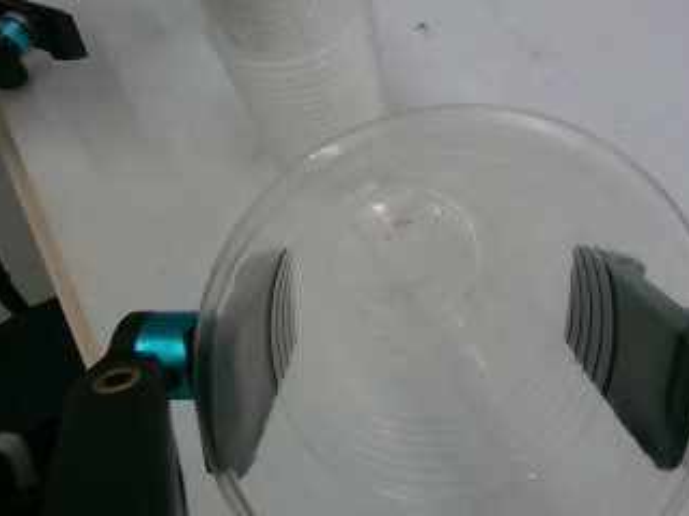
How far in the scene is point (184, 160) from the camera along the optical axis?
287mm

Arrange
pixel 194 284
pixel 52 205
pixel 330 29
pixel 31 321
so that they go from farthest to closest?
pixel 31 321
pixel 52 205
pixel 194 284
pixel 330 29

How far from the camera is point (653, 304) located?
6.0 cm

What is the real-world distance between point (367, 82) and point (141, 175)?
0.509 ft

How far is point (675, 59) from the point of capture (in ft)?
0.832

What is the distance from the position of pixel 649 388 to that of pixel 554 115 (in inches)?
9.03

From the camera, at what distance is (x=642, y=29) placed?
26.6 cm

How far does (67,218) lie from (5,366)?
204 millimetres

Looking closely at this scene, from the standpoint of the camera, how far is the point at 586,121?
24.7 centimetres

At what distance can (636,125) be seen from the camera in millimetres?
241

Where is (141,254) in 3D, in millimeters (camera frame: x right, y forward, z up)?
(-110, 265, 2)

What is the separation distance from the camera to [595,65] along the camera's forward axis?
262mm

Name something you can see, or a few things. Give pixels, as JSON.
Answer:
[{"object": "single clear plastic cup", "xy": [457, 312]}]

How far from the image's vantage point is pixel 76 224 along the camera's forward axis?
282mm

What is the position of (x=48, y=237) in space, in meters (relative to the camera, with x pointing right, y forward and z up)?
(-0.170, 0.282, 0.012)

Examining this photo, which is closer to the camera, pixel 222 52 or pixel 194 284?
pixel 222 52

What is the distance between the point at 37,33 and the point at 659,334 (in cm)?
27.9
